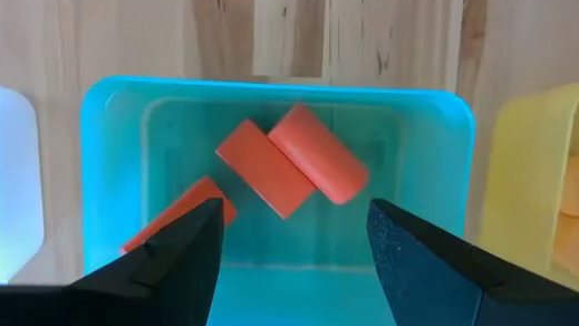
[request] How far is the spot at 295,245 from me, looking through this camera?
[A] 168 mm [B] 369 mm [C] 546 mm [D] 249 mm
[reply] D
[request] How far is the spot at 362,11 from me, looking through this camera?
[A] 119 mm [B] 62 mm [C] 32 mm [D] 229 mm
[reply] D
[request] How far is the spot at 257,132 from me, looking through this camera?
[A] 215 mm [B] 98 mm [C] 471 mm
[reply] A
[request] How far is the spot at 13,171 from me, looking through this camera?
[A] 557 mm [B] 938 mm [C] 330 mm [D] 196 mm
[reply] D
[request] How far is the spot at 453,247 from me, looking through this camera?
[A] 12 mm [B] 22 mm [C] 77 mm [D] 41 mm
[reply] C
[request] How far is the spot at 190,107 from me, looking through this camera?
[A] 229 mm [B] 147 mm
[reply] A
